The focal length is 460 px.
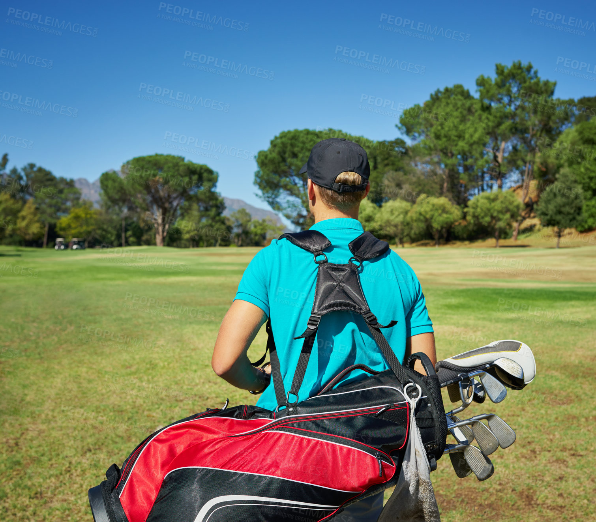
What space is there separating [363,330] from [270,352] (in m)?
0.34

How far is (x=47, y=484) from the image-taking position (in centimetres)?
371

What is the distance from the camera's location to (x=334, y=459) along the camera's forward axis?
1.37 m

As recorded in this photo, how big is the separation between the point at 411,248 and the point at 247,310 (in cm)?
5530

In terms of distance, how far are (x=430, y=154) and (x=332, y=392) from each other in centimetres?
6485

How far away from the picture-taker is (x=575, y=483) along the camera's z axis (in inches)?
150

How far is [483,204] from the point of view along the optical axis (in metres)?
51.1

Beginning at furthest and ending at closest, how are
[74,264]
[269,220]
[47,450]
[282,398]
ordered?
[269,220] > [74,264] > [47,450] > [282,398]

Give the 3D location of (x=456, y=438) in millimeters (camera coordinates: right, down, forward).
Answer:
(626, 705, 1832)

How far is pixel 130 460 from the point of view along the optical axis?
150 centimetres

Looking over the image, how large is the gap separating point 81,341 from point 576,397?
819cm

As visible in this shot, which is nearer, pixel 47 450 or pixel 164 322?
pixel 47 450

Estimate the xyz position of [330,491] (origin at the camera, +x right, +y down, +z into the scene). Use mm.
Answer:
(96, 674, 1350)

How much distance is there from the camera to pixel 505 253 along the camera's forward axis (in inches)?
1518

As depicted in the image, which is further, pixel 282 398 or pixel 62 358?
pixel 62 358

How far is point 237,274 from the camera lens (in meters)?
24.5

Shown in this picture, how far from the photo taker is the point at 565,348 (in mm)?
8305

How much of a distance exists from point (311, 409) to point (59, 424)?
4.48 meters

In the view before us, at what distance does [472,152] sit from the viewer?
57594mm

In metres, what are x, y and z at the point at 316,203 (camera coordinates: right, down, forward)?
(0.08, -0.24, 1.89)

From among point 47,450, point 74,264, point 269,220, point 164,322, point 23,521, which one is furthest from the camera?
point 269,220

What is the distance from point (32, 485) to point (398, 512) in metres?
3.41
